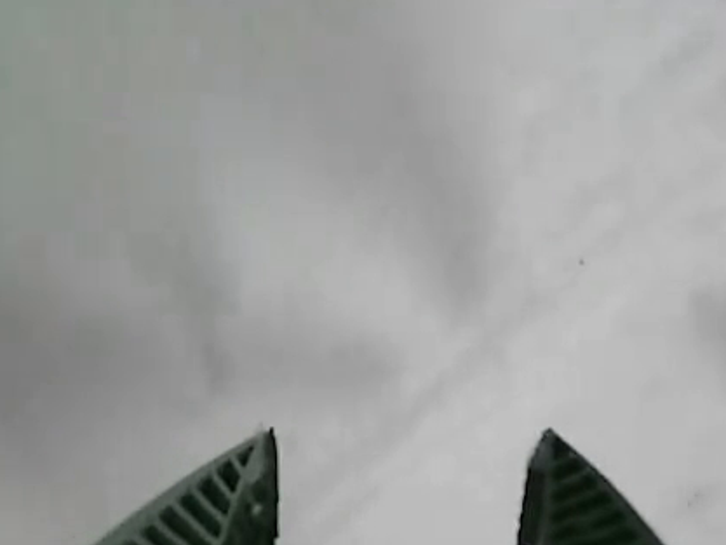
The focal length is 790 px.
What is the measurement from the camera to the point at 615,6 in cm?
12.4

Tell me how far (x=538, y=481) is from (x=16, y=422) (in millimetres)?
96

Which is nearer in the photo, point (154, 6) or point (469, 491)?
point (154, 6)

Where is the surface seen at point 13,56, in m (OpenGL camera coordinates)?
(-0.053, 0.033, -0.119)

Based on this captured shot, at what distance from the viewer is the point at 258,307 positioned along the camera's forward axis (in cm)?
13.9

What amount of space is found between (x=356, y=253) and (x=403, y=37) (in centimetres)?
3.6

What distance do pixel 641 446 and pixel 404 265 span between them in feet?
0.20

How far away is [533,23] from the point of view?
124mm

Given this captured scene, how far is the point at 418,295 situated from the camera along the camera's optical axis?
0.14 meters

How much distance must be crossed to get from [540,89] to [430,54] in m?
0.02

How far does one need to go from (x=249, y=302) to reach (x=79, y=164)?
37mm

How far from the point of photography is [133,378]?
0.470ft

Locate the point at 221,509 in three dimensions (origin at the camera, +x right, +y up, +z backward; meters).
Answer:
(-0.019, -0.033, -0.107)

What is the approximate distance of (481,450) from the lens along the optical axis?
0.508 ft

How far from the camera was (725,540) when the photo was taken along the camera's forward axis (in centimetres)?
16.7

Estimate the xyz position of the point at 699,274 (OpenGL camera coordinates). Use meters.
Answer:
(0.058, 0.000, -0.142)

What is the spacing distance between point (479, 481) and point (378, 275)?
5.0 centimetres

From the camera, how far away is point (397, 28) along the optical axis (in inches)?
4.82

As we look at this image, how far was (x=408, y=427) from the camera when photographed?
0.15 meters
